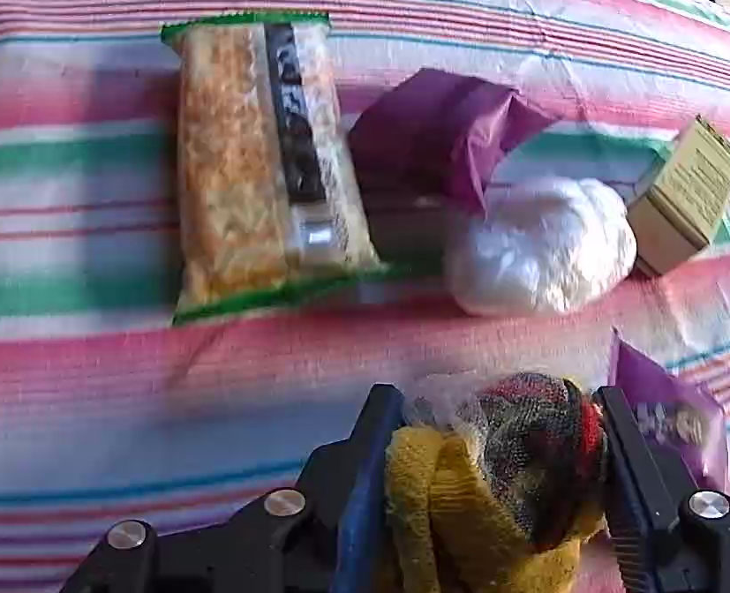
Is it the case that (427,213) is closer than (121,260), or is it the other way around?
(121,260)

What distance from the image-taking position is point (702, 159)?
7.16 inches

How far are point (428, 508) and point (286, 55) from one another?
0.141 metres

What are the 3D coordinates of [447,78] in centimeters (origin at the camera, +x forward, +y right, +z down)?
(16.8, 2.5, -7.2)

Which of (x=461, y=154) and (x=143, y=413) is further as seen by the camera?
(x=461, y=154)

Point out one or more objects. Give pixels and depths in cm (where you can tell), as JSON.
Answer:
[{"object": "noodle packet", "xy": [267, 161], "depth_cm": 14.7}, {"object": "purple wrapper", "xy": [444, 133], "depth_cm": 15.6}, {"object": "white plastic bag ball", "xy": [540, 243], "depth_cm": 14.7}, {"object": "purple snack packet", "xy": [665, 416]}, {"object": "green box", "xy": [687, 195], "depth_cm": 17.0}, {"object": "striped cloth", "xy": [12, 345]}]

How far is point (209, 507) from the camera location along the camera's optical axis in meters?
0.126

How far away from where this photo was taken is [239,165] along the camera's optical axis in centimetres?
14.5

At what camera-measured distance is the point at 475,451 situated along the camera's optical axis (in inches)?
3.80

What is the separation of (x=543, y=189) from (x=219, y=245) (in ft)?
0.309

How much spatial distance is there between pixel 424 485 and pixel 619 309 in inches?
4.81

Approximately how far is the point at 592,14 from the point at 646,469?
273 mm

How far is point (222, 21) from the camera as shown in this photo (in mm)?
167

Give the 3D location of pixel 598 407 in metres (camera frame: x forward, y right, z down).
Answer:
(0.104, 0.048, 0.024)

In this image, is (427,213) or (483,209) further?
(427,213)

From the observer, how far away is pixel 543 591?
95 mm

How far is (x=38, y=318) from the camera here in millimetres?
133

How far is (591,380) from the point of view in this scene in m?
0.165
